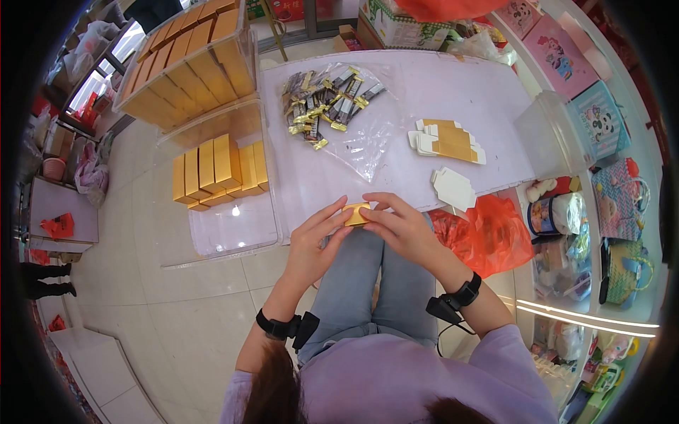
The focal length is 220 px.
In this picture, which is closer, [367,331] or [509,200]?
[367,331]

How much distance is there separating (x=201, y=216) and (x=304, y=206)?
24.8 centimetres

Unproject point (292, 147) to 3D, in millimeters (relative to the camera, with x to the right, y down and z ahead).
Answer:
(-118, -145, 450)

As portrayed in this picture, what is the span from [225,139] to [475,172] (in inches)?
22.30

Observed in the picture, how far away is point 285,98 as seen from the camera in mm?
432

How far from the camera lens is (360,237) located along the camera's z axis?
1.537 ft

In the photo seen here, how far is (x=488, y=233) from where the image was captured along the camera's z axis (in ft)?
2.877

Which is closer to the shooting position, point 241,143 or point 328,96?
point 241,143

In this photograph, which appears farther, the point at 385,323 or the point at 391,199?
the point at 385,323

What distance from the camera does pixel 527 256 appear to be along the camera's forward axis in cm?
73.7

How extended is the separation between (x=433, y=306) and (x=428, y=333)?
0.696 ft

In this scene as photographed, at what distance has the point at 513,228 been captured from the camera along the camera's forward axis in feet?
2.577

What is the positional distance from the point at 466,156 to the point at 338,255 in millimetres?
386

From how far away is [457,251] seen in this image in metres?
0.818

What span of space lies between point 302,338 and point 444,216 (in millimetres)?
751

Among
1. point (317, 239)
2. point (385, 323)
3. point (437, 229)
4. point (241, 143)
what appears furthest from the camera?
point (437, 229)

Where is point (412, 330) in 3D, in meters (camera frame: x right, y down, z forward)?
(0.160, 0.284, 0.454)

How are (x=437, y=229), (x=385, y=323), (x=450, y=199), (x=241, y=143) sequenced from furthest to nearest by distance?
(x=437, y=229) > (x=385, y=323) > (x=450, y=199) > (x=241, y=143)

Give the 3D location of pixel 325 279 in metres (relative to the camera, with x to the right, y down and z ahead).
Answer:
(-0.049, 0.156, 0.499)

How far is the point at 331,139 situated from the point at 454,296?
39.7 cm

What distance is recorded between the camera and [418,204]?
45.4 cm

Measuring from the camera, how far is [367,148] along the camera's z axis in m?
0.460

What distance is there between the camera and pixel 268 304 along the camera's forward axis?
30.5 centimetres
